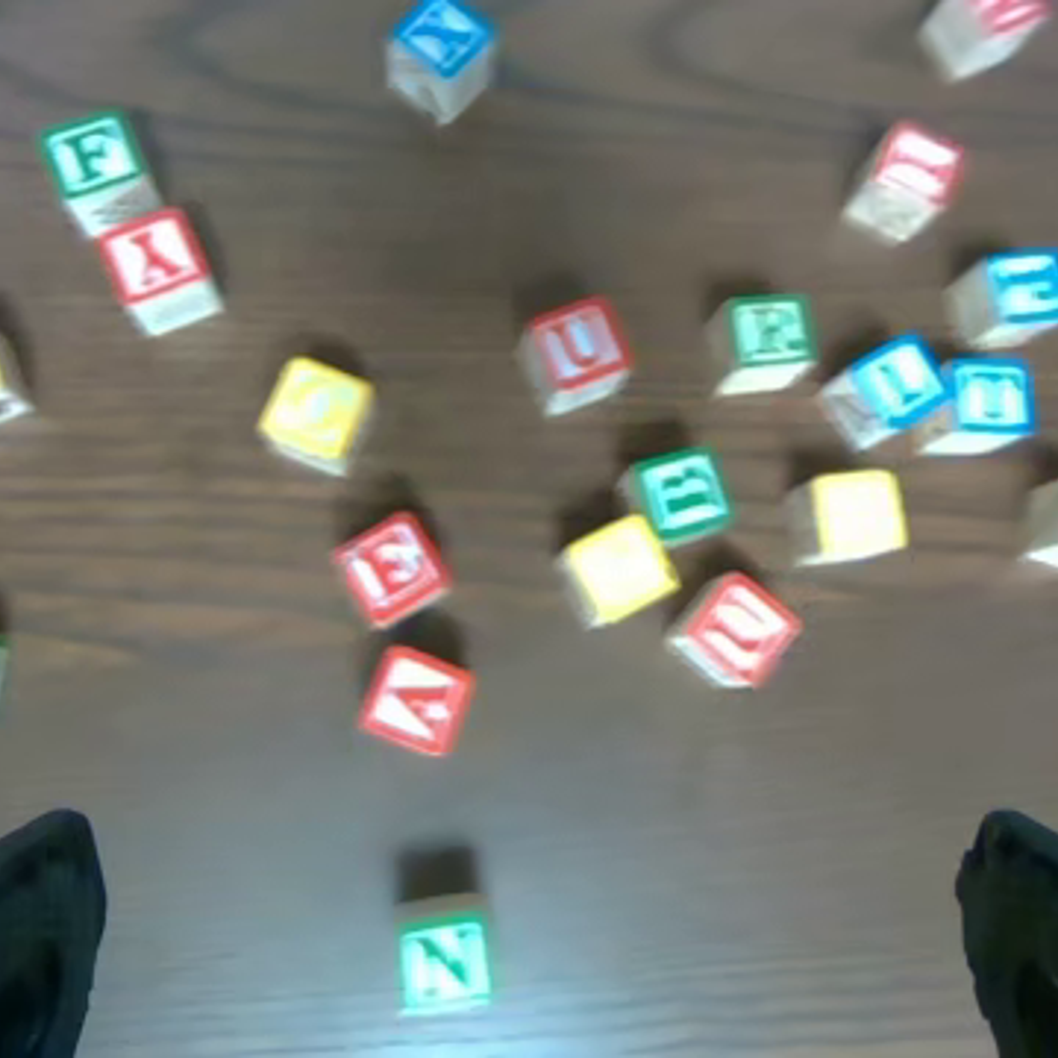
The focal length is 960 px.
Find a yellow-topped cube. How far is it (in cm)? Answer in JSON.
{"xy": [618, 568], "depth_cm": 33.5}
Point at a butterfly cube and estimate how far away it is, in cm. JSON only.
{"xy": [89, 148], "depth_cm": 33.9}
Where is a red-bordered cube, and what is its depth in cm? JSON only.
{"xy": [395, 574], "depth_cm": 32.7}
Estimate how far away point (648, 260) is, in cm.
39.2
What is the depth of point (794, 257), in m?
0.40
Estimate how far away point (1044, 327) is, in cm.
38.1
